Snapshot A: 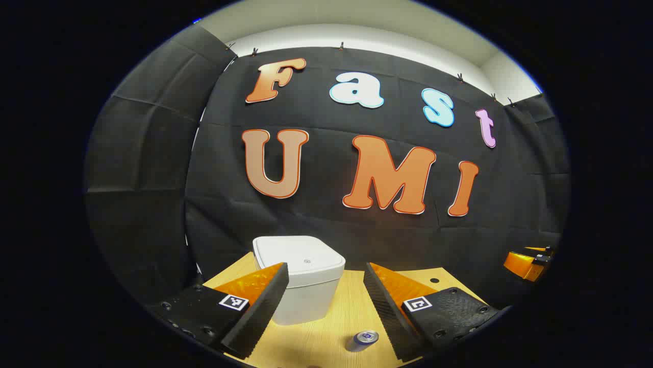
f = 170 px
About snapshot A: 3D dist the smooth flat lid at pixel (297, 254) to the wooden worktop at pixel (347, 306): 34.6cm
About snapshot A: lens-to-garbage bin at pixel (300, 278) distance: 30.2cm
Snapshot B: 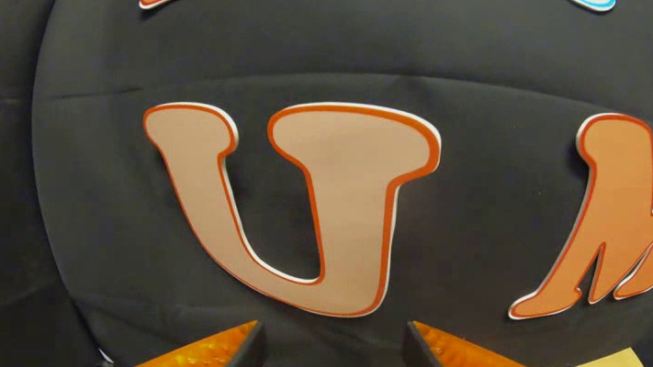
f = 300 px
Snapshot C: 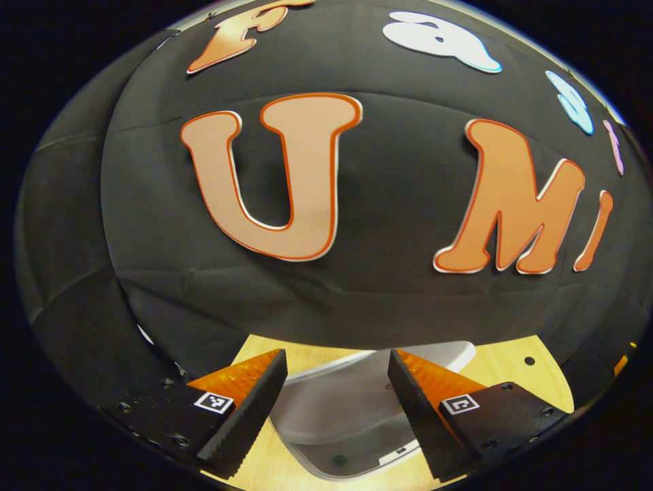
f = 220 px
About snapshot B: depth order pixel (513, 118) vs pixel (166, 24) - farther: pixel (166, 24)
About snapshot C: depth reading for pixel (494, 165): 24.7cm
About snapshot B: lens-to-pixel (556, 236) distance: 25.2cm
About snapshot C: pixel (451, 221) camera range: 31.0cm
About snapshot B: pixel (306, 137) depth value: 24.4cm
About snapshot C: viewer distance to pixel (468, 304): 39.6cm
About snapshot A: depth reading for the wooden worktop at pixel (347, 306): 44.9cm
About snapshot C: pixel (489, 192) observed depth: 27.1cm
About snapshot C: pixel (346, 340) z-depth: 52.1cm
